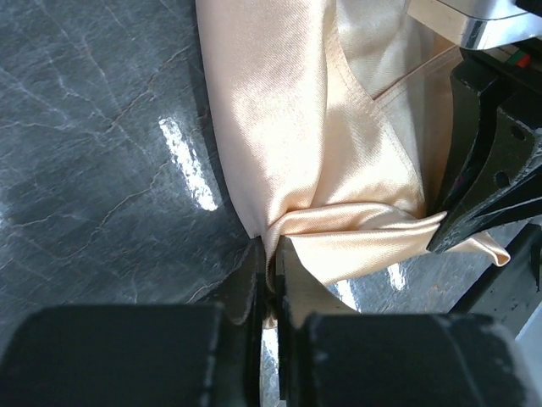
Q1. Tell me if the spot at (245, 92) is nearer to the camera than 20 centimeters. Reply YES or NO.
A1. YES

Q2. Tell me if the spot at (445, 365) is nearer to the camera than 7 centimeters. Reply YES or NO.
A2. YES

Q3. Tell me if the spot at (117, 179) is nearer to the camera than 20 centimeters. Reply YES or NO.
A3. YES

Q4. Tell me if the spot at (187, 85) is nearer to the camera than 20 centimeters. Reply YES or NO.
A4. YES

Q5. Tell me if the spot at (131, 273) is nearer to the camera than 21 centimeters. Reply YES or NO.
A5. YES

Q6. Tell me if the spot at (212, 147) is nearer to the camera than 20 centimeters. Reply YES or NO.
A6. YES

